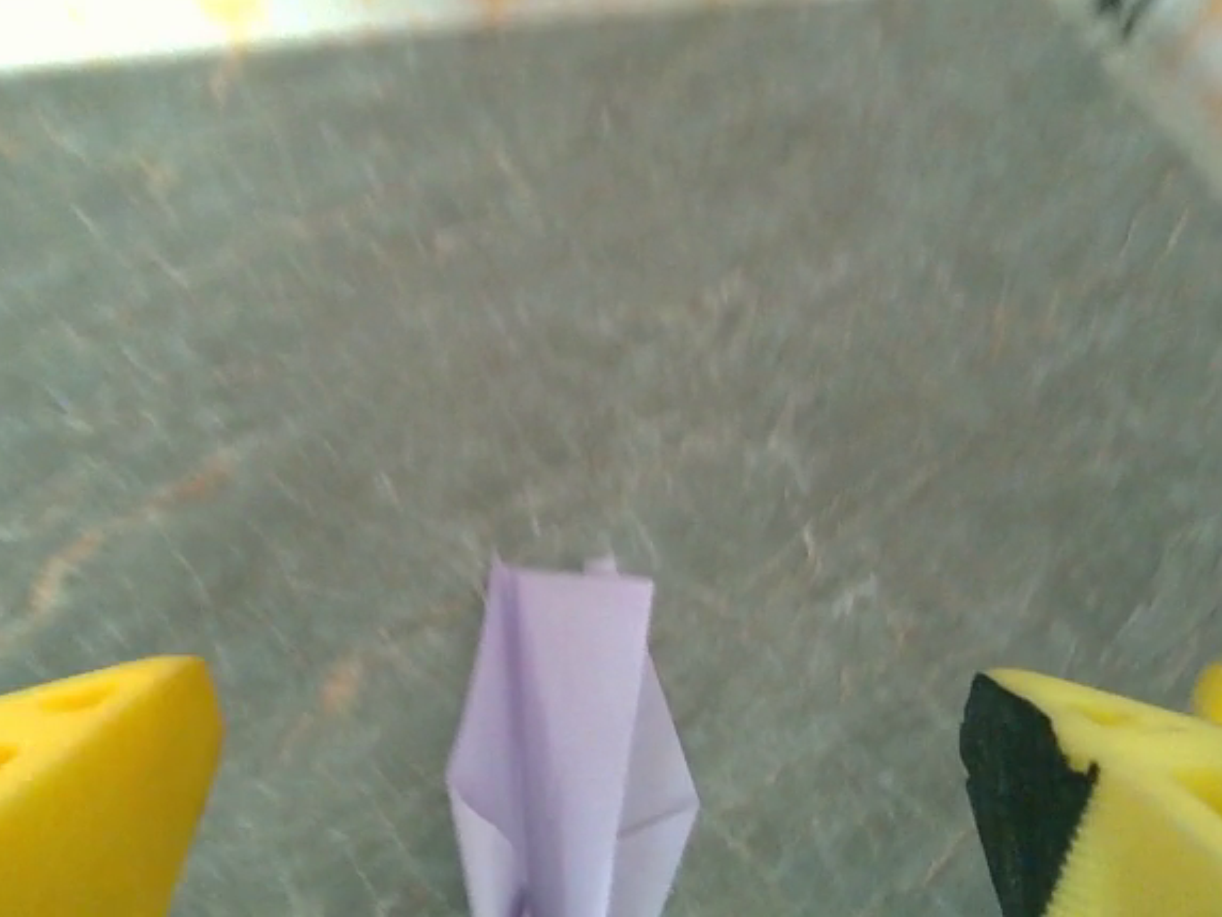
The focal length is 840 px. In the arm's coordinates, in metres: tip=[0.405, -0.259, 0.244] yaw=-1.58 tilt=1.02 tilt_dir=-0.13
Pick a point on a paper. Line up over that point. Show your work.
Paper: at (568, 773)
Going straight down, the gripper lands at: (468, 850)
Gap right in the picture ≈ 0.030 m
Gap up in the picture ≈ 0.022 m
Picture right, in the arm's axes = (cos(yaw), sin(yaw)) = (cos(-1.58), sin(-1.58)) = (-0.009, -1.000)
Picture up, in the arm's axes = (-sin(yaw), cos(yaw)) = (1.000, -0.009)
Move = gap right * picture right + gap up * picture up = 0.030 * (-0.009, -1.000) + 0.022 * (1.000, -0.009) = (0.022, -0.030) m
Target = tip + move = (0.405, -0.259) + (0.022, -0.030) = (0.427, -0.289) m
Length of the move = sqrt(0.022^2 + (-0.030)^2) = 0.037 m
Lined up to begin with (within 0.02 m)? 0.037 >= 0.02, so no
